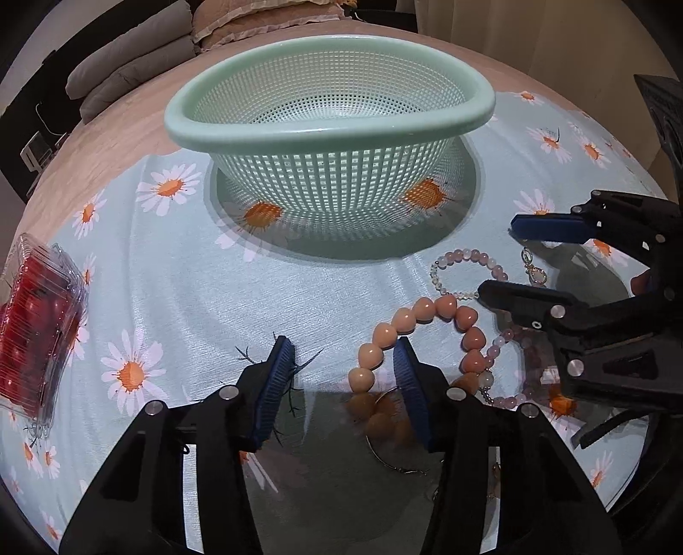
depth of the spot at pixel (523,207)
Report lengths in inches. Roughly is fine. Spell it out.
Six inches.
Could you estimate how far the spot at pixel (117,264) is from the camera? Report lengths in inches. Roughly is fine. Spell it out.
Six inches.
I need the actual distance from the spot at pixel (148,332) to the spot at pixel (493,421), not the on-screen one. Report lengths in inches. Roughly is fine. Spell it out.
Seven inches.
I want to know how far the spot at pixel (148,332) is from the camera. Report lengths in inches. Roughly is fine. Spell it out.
Five inches.
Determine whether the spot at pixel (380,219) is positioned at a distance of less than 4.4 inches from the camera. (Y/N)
N.
